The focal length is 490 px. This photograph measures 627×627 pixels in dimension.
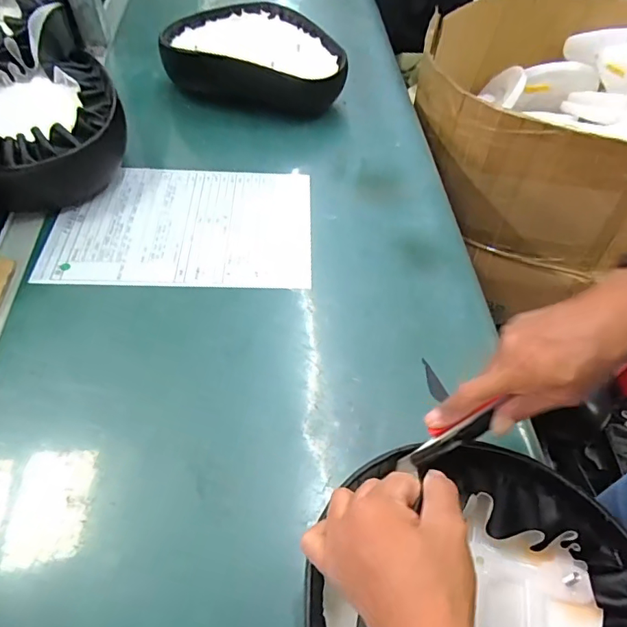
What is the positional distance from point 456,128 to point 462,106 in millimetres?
53

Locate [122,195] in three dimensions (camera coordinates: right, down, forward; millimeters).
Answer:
(-236, -144, 637)

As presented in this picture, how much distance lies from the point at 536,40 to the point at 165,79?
893 millimetres

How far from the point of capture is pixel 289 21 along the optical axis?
0.843 metres

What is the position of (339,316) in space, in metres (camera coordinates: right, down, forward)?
(0.028, 0.004, 0.525)

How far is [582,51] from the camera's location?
1.133 meters

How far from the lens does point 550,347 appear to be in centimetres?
30.2

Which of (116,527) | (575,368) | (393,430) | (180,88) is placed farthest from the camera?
(180,88)

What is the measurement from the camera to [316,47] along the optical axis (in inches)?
31.23

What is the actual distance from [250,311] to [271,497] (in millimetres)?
202

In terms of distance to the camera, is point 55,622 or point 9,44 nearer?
point 55,622

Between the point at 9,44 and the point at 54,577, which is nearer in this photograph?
the point at 54,577

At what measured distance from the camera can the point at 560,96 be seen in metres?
1.184

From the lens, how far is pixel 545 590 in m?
0.302

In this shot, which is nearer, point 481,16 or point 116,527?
point 116,527

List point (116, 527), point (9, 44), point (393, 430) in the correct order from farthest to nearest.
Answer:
point (9, 44) > point (393, 430) > point (116, 527)

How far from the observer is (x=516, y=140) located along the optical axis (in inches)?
28.56

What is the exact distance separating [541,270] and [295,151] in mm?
483

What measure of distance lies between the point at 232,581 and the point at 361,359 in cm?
23.3

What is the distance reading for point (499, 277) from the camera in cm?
90.5

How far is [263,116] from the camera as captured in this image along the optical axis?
30.18 inches

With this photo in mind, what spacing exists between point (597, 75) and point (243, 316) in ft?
3.647

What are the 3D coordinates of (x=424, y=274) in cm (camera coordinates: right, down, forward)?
(12.8, -4.4, 56.2)
